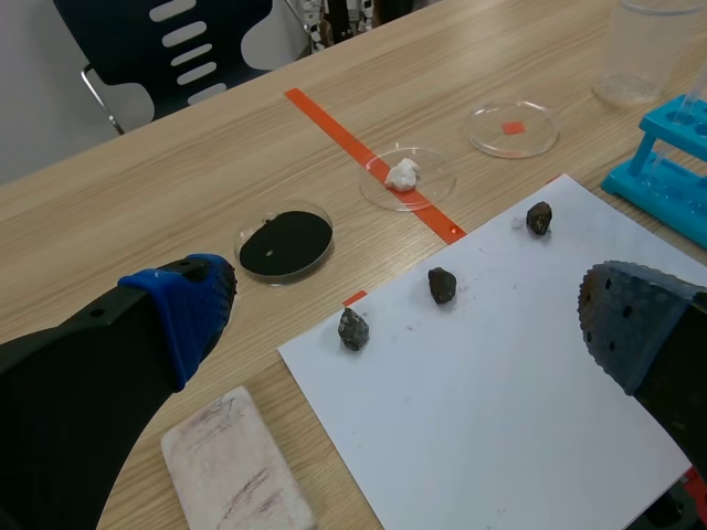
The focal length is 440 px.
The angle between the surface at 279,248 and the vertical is 87 deg.
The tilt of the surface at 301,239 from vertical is 87 deg.
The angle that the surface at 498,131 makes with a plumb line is 90 deg.
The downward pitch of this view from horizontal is 51 deg.
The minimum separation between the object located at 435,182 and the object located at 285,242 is 43 mm.
